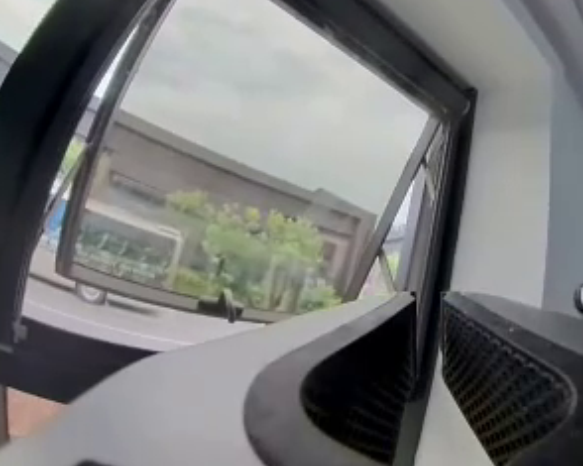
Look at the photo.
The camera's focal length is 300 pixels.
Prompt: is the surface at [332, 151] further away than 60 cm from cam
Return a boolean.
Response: true

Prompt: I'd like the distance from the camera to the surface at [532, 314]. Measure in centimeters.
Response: 6.8 cm

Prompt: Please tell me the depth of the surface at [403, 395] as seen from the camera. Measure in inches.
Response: 4.1 in

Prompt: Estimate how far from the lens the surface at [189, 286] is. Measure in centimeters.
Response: 81.6 cm

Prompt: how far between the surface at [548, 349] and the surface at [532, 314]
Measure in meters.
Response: 0.018 m

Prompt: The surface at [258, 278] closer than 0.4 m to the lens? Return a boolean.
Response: false

